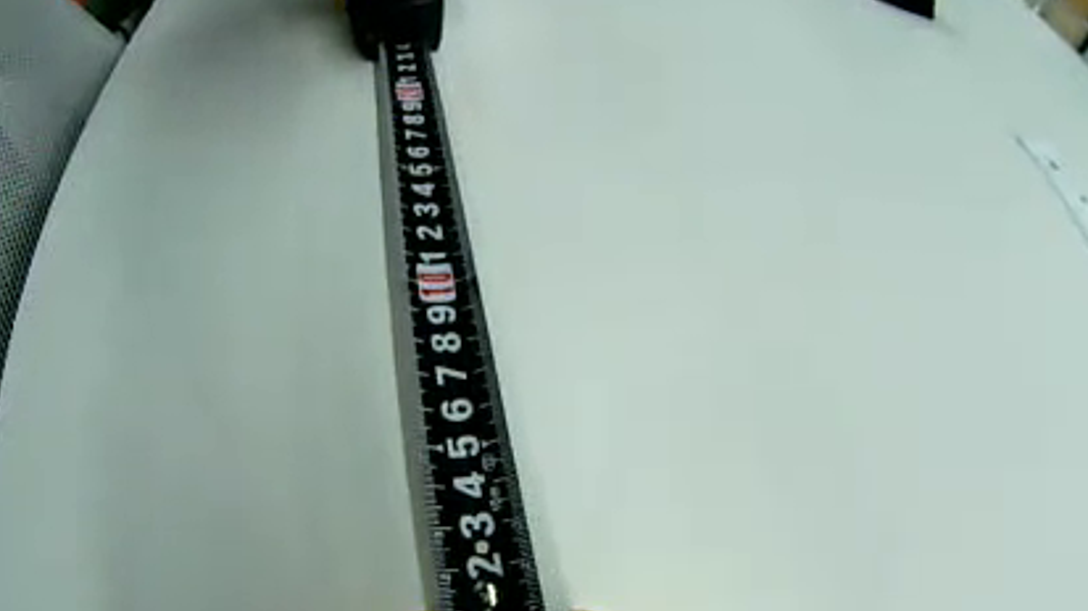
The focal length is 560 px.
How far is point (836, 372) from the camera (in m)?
0.155
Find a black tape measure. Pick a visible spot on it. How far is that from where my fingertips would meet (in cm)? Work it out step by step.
Where the fingertips would meet: pixel (519, 594), depth ≈ 12.5 cm
Black tape measure: pixel (488, 596), depth ≈ 11.7 cm
Ahead = object depth − fingertip depth = 11.7 − 12.5 = -0.8 cm
Right of the fingertips ≈ -0.7 cm
Down from the fingertips ≈ -0.3 cm
Straight-line distance = √(ahead² + right² + down²) = √((-0.8)² + (-0.7)² + (-0.3)²) = 1.1 cm
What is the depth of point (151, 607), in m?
0.123
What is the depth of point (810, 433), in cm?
14.7
